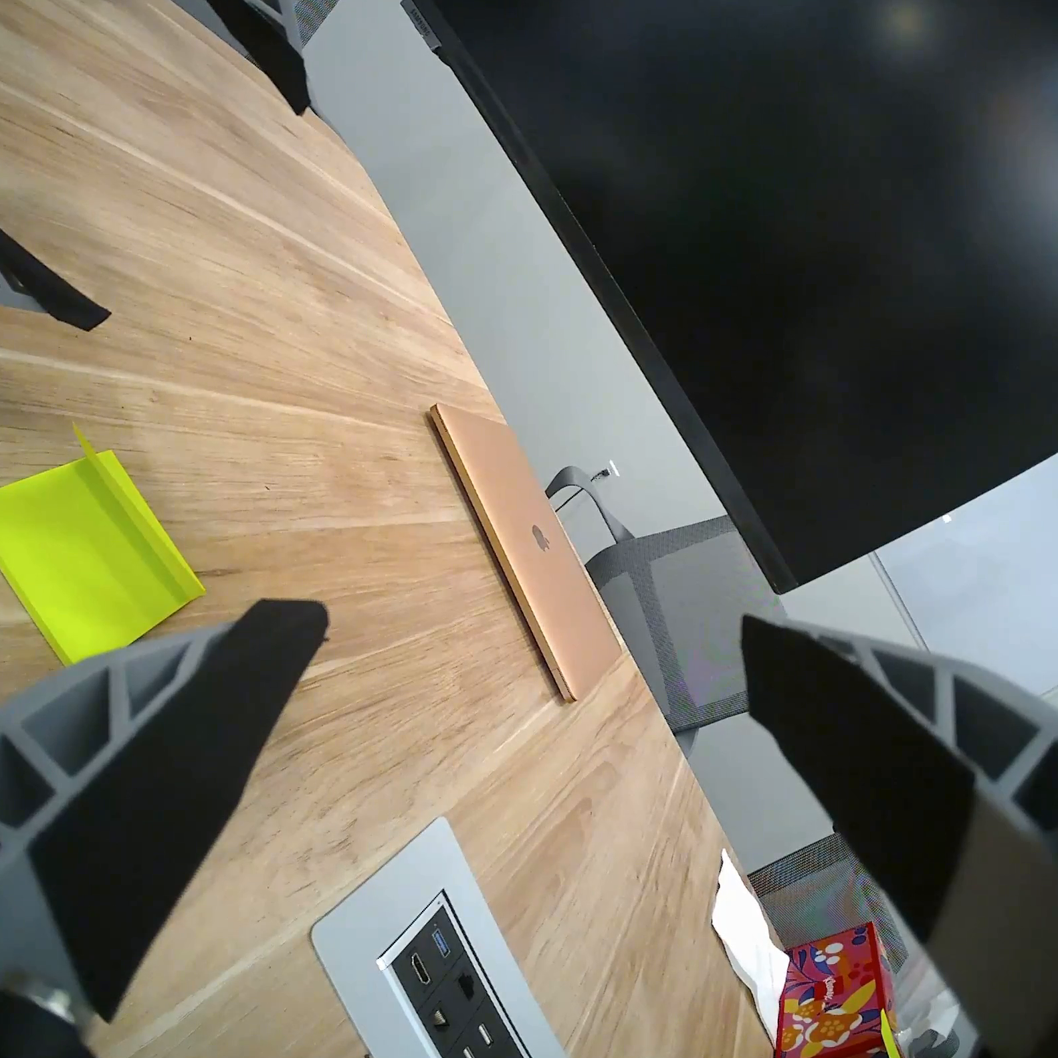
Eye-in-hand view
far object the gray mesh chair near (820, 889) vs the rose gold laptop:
gray mesh chair
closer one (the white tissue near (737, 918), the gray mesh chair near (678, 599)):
white tissue
